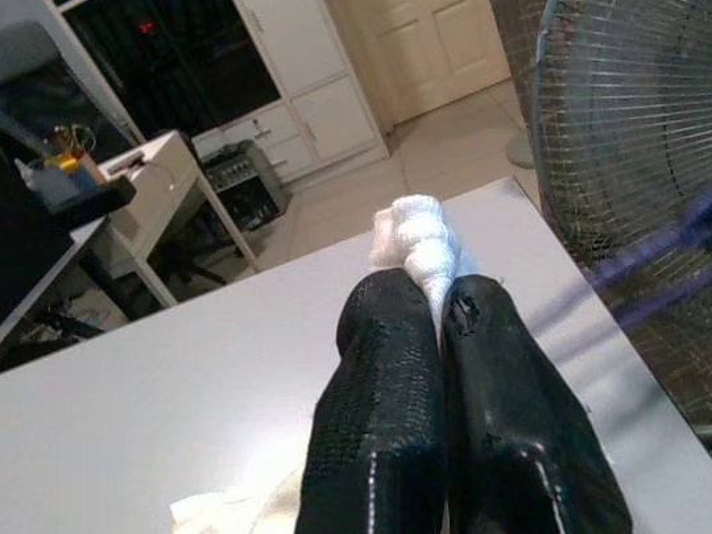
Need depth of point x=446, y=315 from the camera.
Somewhere near 81 mm.
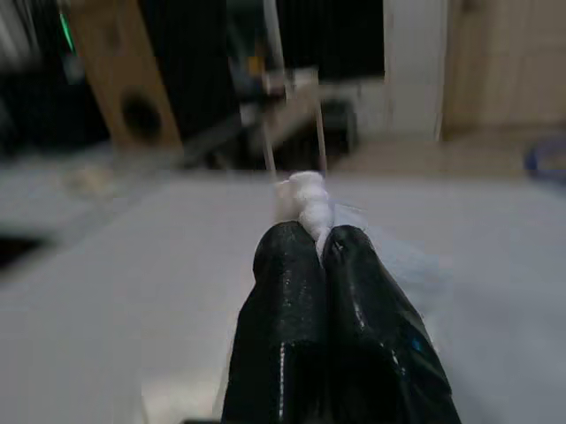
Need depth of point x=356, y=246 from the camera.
Somewhere near 77 mm.
